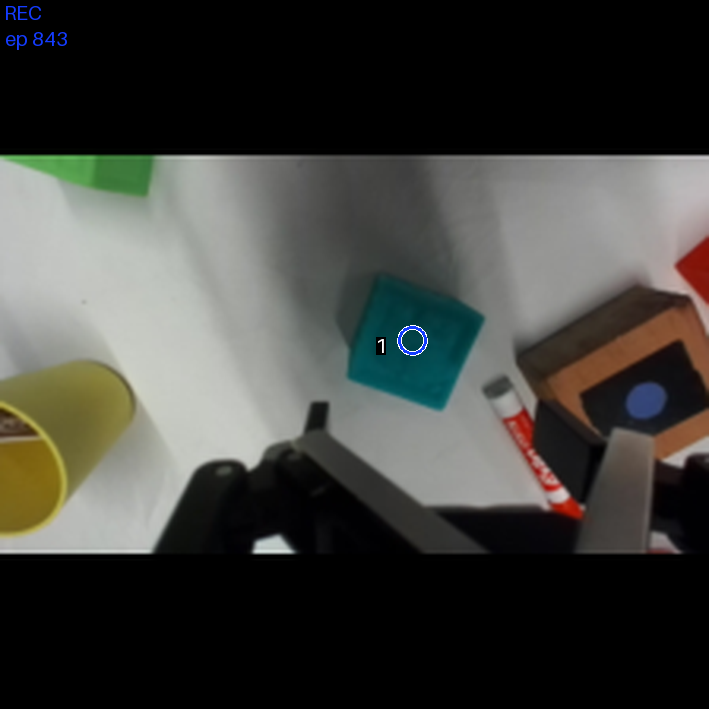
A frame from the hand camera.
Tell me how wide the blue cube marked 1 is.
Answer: About 6.0 cm
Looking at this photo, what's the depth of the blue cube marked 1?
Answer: About 19.8 cm
